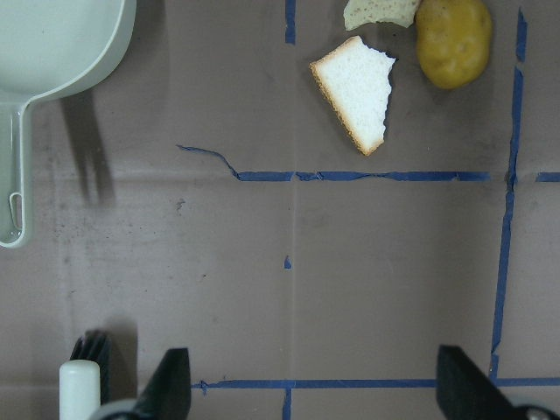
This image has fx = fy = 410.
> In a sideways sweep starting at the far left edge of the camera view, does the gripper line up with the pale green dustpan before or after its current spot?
Before.
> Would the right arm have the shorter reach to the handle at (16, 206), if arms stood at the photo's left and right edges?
No.
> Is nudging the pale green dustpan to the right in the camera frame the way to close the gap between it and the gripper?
Yes.
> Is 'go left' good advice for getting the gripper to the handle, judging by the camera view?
Yes.
